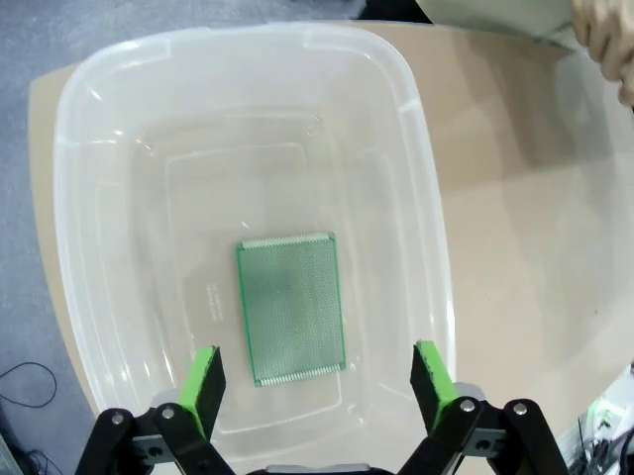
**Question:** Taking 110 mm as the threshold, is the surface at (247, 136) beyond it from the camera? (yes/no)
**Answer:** Yes

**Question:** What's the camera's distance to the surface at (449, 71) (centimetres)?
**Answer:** Depth: 32.7 cm.

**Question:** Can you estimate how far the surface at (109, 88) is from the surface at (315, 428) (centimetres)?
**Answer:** Looks like 30.9 cm.

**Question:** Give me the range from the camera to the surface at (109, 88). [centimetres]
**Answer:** I'd estimate 17.2 cm.

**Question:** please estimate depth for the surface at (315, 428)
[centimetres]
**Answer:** Its depth is about 29.1 cm.

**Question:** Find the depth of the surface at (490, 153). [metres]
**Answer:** Approximately 0.342 m.

